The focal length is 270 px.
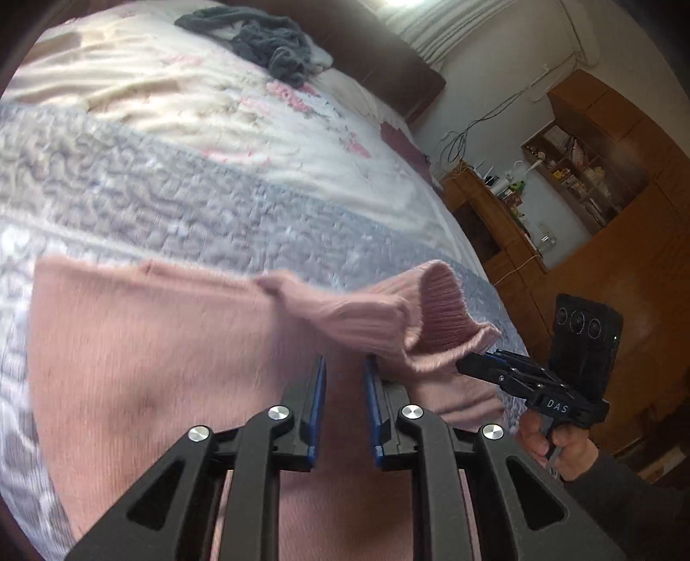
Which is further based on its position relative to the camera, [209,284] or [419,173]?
[419,173]

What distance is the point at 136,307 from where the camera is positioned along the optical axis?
121mm

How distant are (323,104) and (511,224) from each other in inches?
60.43

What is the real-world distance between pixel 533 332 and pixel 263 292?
1.695m

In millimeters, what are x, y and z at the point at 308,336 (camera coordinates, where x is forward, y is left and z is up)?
(184, 26, -31)

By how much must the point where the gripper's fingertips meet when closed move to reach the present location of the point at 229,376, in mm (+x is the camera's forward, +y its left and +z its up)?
(15, 71, -17)

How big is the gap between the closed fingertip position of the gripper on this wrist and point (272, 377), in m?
0.060

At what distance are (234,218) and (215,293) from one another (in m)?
0.117

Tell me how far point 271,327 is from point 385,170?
64.2cm

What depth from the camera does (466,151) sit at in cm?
182.5

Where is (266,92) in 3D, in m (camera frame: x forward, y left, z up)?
(0.469, 0.187, 0.471)

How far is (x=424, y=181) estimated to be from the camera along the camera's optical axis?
3.492 feet

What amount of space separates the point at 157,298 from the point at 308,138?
1.534ft

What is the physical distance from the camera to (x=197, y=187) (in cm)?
22.6

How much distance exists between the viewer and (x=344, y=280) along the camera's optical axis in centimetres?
30.8

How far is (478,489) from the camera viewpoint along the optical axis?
5.2 centimetres

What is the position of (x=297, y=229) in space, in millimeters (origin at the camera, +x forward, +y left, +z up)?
(304, 57, 75)

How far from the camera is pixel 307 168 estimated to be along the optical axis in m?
0.400

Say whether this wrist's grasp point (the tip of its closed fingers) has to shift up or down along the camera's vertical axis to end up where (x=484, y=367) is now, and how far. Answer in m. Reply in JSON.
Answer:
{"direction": "down", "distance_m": 0.023}

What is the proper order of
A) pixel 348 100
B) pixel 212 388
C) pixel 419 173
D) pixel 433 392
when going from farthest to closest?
pixel 419 173
pixel 348 100
pixel 433 392
pixel 212 388

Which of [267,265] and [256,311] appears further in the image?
[267,265]

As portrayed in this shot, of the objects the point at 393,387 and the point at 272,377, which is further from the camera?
the point at 272,377

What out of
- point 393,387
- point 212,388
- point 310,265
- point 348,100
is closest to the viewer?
point 393,387

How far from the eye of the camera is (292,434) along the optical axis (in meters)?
0.071

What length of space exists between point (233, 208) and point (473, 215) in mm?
1975

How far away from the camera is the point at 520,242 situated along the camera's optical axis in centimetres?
149.4

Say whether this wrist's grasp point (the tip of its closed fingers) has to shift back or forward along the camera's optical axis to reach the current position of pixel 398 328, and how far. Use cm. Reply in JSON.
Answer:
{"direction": "back", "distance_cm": 2.2}
